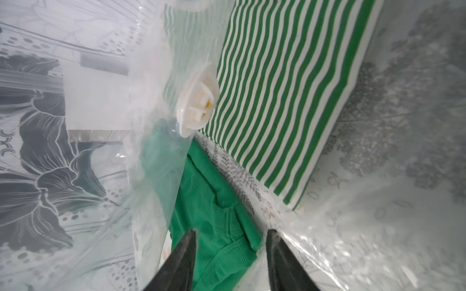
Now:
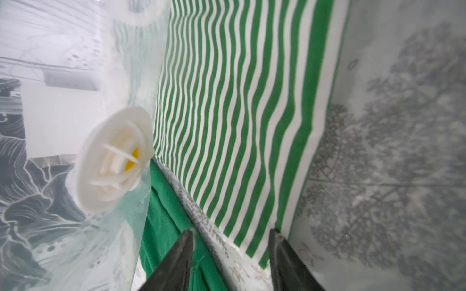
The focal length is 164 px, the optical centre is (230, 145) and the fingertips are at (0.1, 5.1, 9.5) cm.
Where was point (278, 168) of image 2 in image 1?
[313, 120]
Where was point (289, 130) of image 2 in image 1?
[328, 87]
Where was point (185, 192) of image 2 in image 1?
[221, 153]
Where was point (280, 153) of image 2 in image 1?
[317, 108]
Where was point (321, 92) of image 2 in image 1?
[358, 55]
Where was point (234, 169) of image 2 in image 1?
[273, 127]
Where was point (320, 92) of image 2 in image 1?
[357, 55]
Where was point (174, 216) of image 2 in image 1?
[207, 175]
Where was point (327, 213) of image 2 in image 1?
[353, 144]
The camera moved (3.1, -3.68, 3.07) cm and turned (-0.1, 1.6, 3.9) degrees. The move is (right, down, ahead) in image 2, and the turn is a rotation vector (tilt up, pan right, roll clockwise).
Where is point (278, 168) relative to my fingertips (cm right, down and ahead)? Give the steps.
Same point in image 1: (313, 120)
Lens distortion: small
Corrected for the turn = (313, 120) rotated by (0.1, -1.6, -3.9) degrees = (305, 115)
Disparity in y = 115 - 168 = -53 px
Pixels from centre = 115 - 145 = -30 px
Depth = (focal length * move down - pixels from centre * move ahead) / disparity = (164 * (-3.68) - (-30) * 3.07) / (-53) = (-603.52 - (-92.1)) / (-53) = -511.42 / (-53) = 9.6 cm
Right of the camera = (x - centre x) * depth / focal length = (278 - 230) * 9.6 / 164 = 2.8 cm
Down from the camera = (y - centre y) * depth / focal length = (168 - 145) * 9.6 / 164 = 1.3 cm
From the fingertips = (right, down, depth) - fingertips = (2.8, 1.3, 9.6) - (0.1, 5.1, 9.5) = (2.7, -3.8, 0.1) cm
Is that point where the fingertips would close? no
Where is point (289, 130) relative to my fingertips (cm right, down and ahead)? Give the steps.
Same point in image 1: (328, 87)
Lens distortion: small, but non-square pixels can throw off triangulation
Estimated depth ≈ 8.8 cm
Right of the camera = (x - centre x) * depth / focal length = (289 - 230) * 8.8 / 164 = 3.2 cm
Down from the camera = (y - centre y) * depth / focal length = (130 - 145) * 8.8 / 164 = -0.8 cm
From the fingertips = (right, down, depth) - fingertips = (3.2, -0.8, 8.8) - (0.1, 5.1, 9.5) = (3.1, -5.9, -0.7) cm
Is that point where the fingertips would close? no
